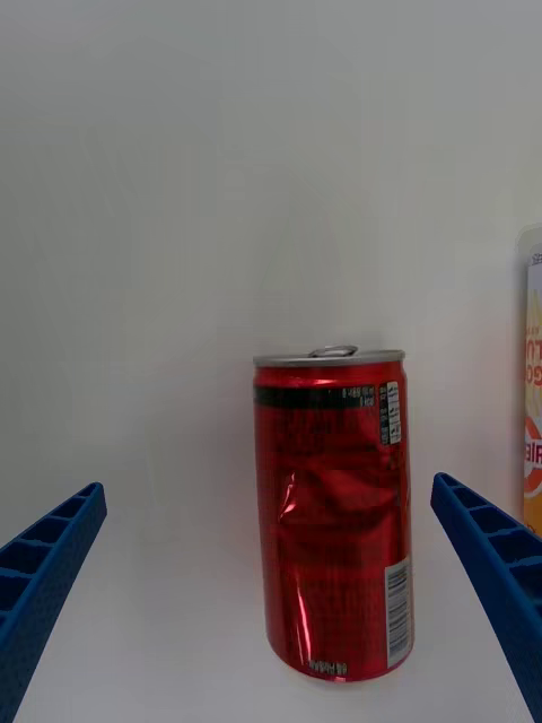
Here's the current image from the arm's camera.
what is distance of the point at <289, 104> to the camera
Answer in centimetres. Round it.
18
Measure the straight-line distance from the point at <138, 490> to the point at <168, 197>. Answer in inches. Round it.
5
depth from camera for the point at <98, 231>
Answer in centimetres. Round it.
17
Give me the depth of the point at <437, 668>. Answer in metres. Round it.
0.20
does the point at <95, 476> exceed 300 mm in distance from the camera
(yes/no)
no
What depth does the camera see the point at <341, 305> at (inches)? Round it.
7
